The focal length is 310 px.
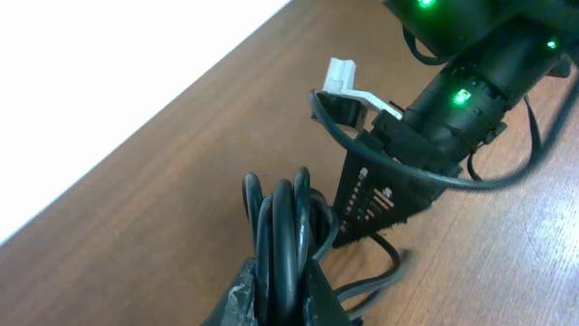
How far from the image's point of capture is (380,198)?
8.53 inches

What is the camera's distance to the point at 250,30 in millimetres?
652

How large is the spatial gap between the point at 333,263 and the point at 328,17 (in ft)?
1.672

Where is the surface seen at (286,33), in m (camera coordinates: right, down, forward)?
(-0.006, -0.265, 0.637)

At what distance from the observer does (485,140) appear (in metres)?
0.220

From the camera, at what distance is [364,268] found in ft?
1.092

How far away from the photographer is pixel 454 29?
19.5 cm

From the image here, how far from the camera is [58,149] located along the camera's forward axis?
446 millimetres

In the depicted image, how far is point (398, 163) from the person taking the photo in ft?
0.666

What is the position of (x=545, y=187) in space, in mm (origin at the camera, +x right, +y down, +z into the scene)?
(292, 27, 353)

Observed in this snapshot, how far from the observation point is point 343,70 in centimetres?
25.9

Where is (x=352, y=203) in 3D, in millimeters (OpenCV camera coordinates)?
(47, 30, 230)

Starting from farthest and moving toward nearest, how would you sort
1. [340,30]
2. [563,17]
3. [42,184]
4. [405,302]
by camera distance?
[340,30] → [42,184] → [405,302] → [563,17]

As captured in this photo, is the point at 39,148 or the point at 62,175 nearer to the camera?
the point at 39,148

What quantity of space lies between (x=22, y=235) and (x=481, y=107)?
57.8cm

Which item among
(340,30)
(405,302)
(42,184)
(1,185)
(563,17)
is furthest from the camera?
(340,30)

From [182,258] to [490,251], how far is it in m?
0.344

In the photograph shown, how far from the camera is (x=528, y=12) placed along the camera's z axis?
0.184m

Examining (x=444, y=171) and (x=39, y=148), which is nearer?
(x=444, y=171)

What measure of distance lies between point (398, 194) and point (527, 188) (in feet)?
0.817

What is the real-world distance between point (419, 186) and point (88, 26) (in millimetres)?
463

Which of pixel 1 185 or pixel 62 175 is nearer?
pixel 1 185

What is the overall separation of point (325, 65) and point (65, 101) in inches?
15.96
